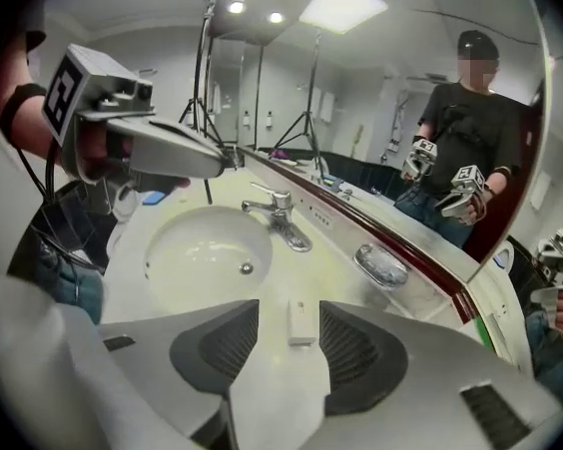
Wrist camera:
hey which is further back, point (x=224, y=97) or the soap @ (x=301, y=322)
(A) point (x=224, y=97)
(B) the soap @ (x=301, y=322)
A
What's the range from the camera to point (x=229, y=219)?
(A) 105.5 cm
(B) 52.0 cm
B
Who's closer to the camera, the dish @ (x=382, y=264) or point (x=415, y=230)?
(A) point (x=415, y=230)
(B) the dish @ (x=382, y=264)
B
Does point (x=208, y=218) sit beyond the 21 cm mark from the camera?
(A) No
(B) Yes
B
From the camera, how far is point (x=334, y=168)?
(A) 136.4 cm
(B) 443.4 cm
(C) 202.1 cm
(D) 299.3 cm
C
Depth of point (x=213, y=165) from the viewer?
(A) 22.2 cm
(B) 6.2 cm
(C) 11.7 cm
C
